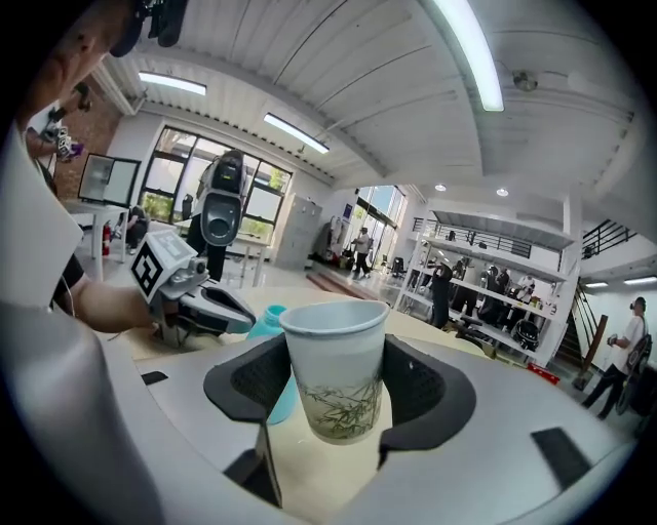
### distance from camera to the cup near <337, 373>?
From the viewpoint of this photo, the cup near <337, 373> is 0.07 meters away.

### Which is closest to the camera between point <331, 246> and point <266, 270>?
Point <331, 246> and point <266, 270> differ in depth, and the closer of them is point <266, 270>.

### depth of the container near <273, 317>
The container near <273, 317> lies at roughly 0.13 meters from the camera.

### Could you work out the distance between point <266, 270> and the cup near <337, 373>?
The estimated distance from the cup near <337, 373> to point <266, 270> is 3.58 meters.

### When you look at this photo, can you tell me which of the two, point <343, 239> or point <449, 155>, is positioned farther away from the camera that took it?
Of point <343, 239> and point <449, 155>, the one sitting further away is point <343, 239>.

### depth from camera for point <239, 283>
Point <239, 283> has a depth from the camera of 2.17 meters.

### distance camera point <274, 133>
Point <274, 133> has a depth from the camera of 2.64 meters.

